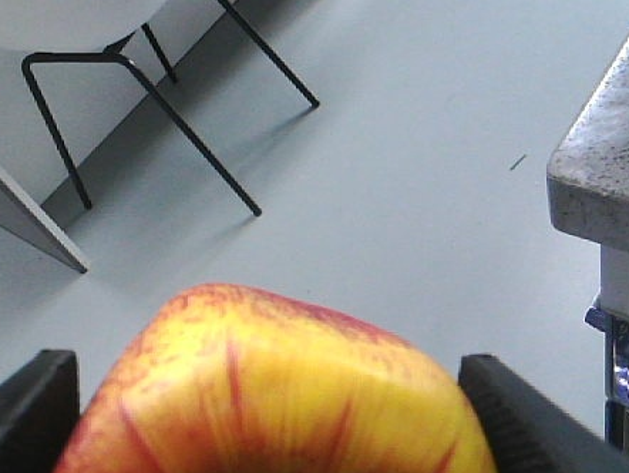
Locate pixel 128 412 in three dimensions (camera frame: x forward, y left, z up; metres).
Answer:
(0.087, 0.023, -0.022)

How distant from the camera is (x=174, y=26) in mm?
2025

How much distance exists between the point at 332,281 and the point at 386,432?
133.0 centimetres

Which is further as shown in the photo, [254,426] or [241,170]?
[241,170]

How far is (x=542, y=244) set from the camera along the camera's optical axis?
1.32 meters

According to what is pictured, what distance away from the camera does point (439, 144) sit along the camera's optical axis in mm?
1556

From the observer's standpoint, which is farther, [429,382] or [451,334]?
[451,334]

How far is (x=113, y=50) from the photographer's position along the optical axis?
4.693 ft

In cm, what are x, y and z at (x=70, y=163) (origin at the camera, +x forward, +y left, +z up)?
(170.8, 60.2, 18.1)

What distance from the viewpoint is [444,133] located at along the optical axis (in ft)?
5.15

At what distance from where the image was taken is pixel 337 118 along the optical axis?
1709mm

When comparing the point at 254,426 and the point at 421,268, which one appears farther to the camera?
the point at 421,268

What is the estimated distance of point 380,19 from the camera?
6.218ft

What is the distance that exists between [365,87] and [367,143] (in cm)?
19.4

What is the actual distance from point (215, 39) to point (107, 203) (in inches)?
25.10

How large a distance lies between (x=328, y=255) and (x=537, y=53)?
682 millimetres

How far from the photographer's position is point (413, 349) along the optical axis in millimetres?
104
